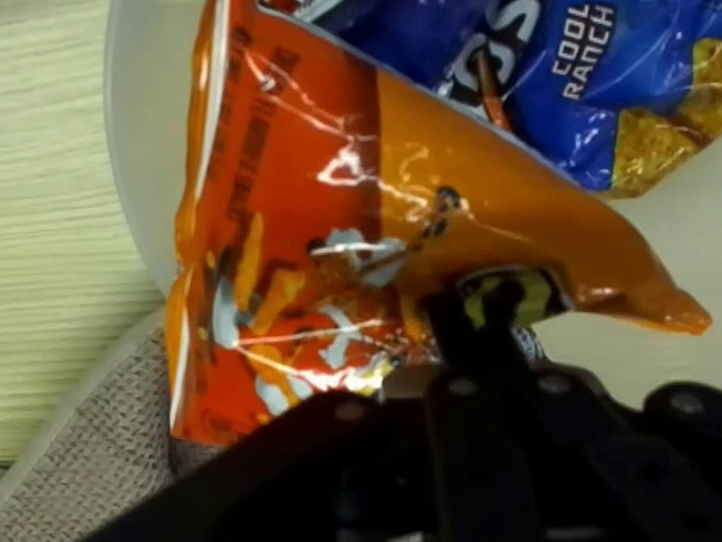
How do the spot at (79, 528) and the spot at (425, 114) compare, which is closer to the camera? Return JSON.

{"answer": "spot at (425, 114)"}

How do the spot at (274, 172) and the spot at (158, 142) compare, which is closer to the camera? Return JSON.

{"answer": "spot at (274, 172)"}

How do the spot at (598, 366) and the spot at (291, 50) compare, which is closer to the camera? Return JSON.

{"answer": "spot at (291, 50)"}

The spot at (453, 165) — depth? Measure in cm. Return JSON.

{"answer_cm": 15.1}

Can you estimate how far the spot at (291, 50) is from the spot at (158, 142)? Measure in cm. Return JSON.

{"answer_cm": 9.2}

Can you estimate how far the spot at (598, 366) is from the spot at (274, 172)? Measure in cm. Return JSON.

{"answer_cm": 16.0}

Give me the direct distance from the spot at (425, 114) to the spot at (79, 528). Measure in cm. Return JSON.

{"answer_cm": 23.1}

